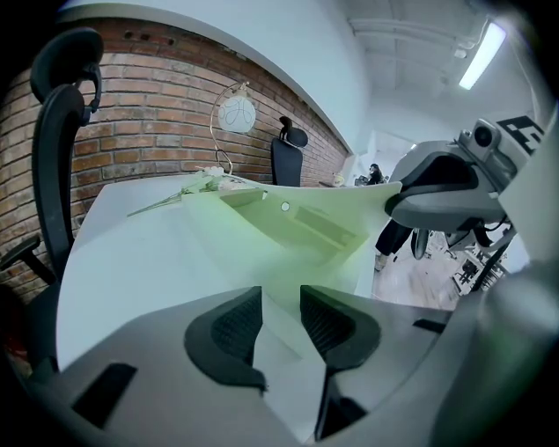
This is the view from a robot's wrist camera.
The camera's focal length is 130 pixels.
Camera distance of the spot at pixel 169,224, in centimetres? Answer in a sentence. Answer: The spot at pixel 169,224 lies at roughly 22.4 cm from the camera.
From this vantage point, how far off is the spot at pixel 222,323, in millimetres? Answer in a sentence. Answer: The spot at pixel 222,323 is at a depth of 61 mm.
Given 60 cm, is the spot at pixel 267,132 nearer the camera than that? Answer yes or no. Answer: No
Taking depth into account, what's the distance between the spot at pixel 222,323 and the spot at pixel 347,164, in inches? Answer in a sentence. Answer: The spot at pixel 222,323 and the spot at pixel 347,164 sit about 125.0 in from each other.
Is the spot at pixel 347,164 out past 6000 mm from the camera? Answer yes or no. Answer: No
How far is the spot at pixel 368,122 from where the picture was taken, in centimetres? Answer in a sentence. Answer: From the lens, the spot at pixel 368,122 is about 204.6 cm away.
